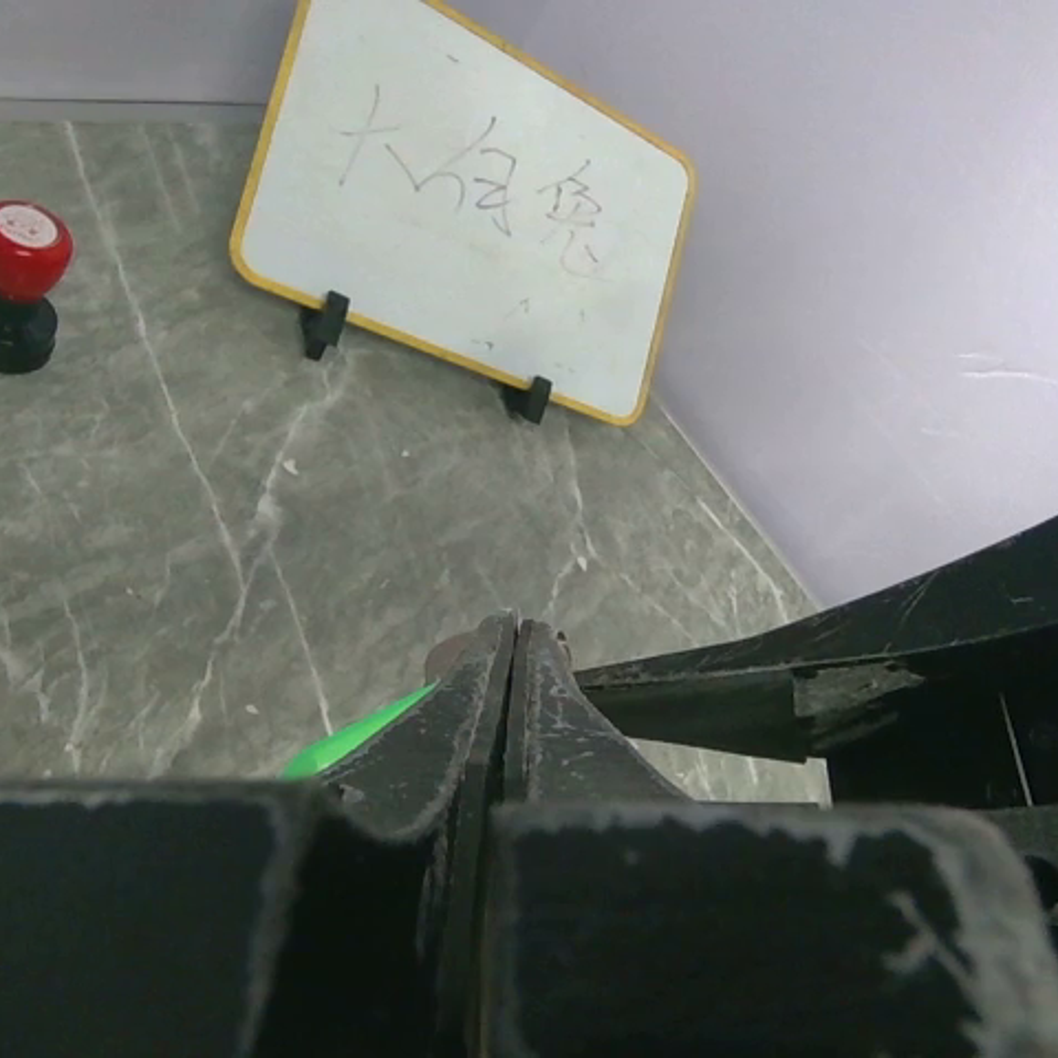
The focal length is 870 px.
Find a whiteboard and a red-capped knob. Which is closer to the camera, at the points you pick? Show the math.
Whiteboard: at (497, 221), depth ≈ 56.4 cm
Red-capped knob: at (20, 241), depth ≈ 35.4 cm
Compare the depths: 35.4 < 56.4
Answer: red-capped knob
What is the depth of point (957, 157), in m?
0.586
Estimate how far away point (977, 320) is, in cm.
61.3
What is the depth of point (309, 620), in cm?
42.7
